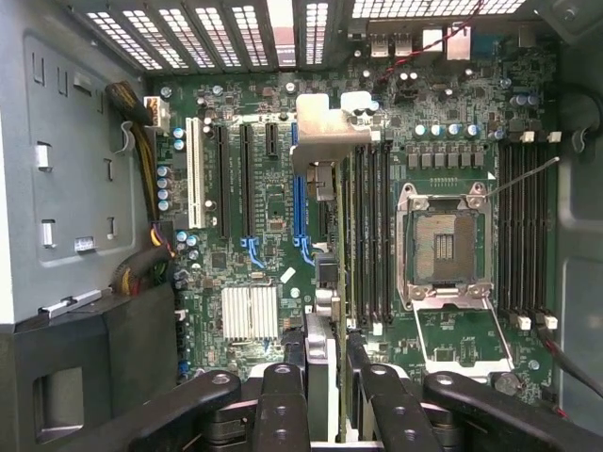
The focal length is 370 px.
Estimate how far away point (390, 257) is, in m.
0.30
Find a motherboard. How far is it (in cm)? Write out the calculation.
Location: (459, 127)
Endpoints: (172, 221), (554, 221)
Apparent size = 554 - 172 = 382 px
Actual size ≈ 30.6 cm
Depth = focal length * actual size / apparent size = 370 * 30.6 / 382 = 29.6 cm
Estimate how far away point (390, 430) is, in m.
0.07
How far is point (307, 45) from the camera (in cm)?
25.0
